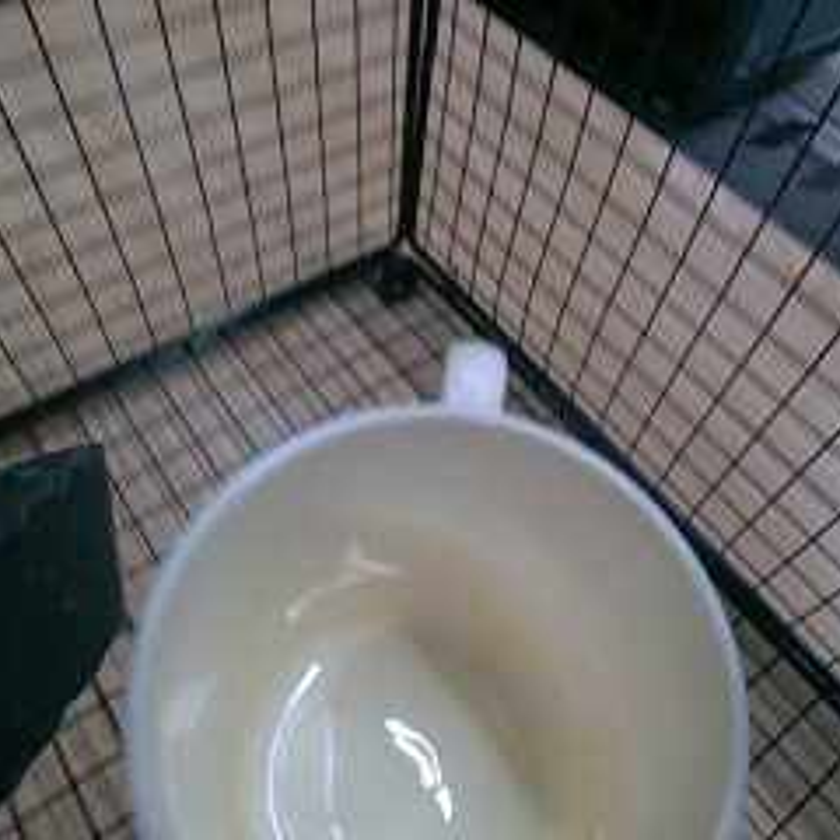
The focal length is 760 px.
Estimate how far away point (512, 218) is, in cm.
29.4
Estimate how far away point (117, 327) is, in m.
0.252
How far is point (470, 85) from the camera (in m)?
0.341
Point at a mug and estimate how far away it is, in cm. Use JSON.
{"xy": [425, 533], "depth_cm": 14.5}
